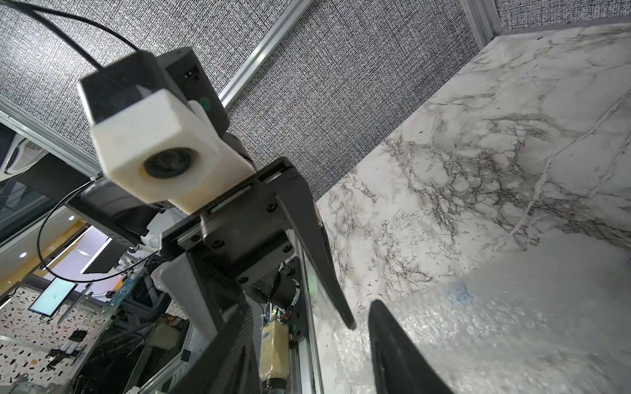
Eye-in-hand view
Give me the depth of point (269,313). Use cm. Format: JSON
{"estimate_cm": 57.4}
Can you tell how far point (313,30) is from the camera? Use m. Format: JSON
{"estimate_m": 0.602}
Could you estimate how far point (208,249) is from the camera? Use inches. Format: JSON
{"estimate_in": 5.6}
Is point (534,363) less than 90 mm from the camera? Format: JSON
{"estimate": false}
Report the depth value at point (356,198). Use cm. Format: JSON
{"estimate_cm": 60.8}
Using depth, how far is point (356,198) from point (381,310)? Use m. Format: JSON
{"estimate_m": 0.535}
